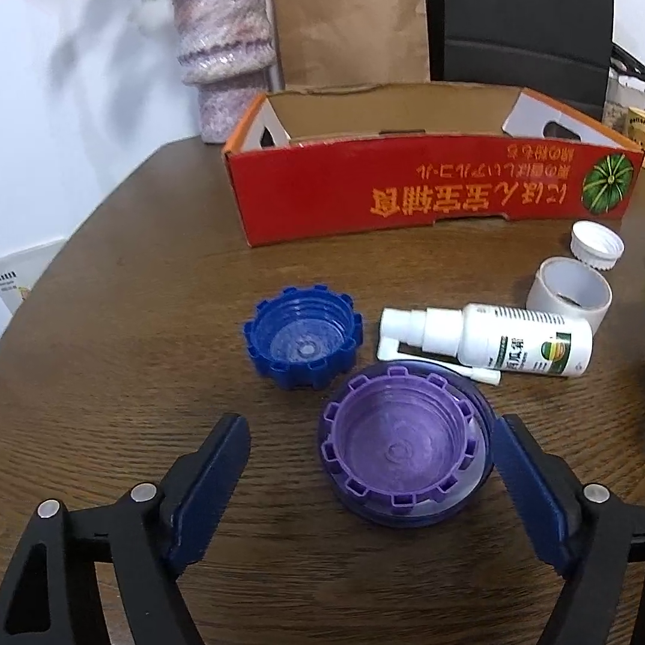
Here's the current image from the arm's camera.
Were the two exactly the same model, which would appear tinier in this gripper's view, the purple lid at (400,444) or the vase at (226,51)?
the vase

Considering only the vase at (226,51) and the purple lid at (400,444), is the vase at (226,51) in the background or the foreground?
the background

